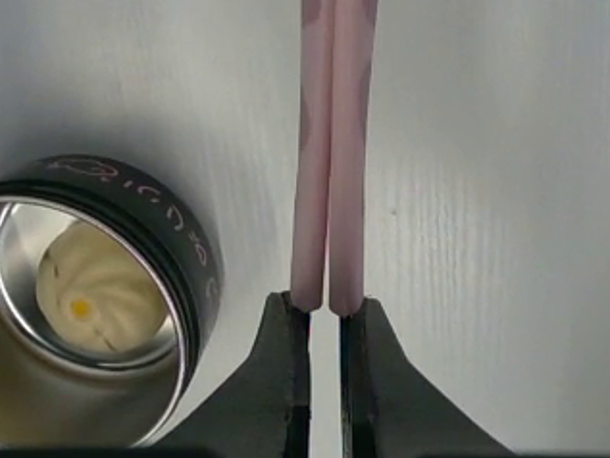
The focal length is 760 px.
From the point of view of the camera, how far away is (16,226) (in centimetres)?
34.3

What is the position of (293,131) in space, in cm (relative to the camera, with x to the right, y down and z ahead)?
(-0.5, -4.1, 31.7)

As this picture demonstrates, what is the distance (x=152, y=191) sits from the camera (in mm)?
312

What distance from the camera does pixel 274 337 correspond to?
0.119 metres

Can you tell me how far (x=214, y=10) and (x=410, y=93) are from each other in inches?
3.38

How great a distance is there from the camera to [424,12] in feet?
0.963

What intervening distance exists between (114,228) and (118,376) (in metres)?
0.106

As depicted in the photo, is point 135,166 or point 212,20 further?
point 135,166

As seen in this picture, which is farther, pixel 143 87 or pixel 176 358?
pixel 176 358

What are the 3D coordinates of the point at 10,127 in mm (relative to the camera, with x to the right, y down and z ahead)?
(-128, -44, 334)

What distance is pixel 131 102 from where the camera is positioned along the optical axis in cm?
32.2

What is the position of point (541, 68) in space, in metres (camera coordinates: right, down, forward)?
(0.094, -0.064, 0.295)

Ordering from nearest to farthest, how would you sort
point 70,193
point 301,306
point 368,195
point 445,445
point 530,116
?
1. point 445,445
2. point 301,306
3. point 70,193
4. point 530,116
5. point 368,195

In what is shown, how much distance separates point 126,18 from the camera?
1.018 feet

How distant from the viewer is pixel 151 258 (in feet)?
0.918

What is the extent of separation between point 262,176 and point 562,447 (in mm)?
192

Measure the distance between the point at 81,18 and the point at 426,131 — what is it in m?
0.149

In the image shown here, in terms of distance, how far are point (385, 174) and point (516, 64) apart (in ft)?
0.228

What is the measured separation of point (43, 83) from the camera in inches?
12.79

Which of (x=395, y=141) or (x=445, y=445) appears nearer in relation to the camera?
(x=445, y=445)

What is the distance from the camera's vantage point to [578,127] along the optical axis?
0.301 m

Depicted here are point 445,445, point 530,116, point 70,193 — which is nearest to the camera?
point 445,445

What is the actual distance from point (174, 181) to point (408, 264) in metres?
0.109
